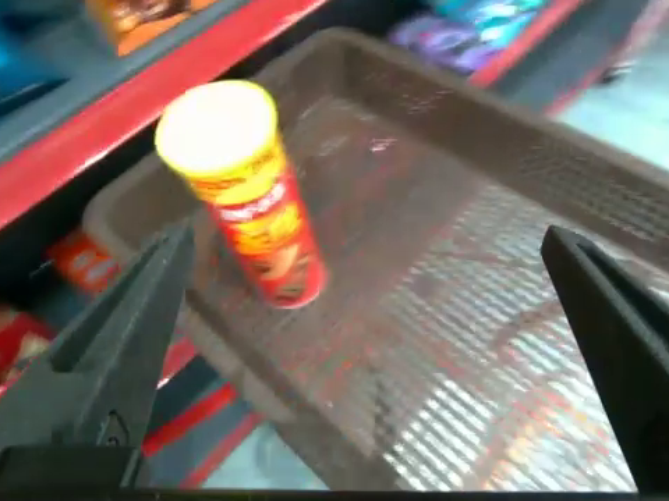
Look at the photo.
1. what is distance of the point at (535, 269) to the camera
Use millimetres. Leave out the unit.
431
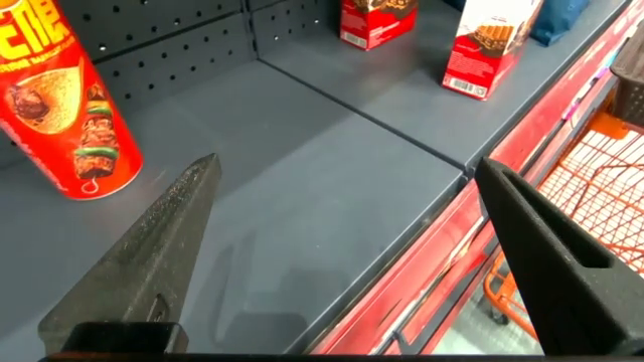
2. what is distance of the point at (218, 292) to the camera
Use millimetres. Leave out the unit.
215
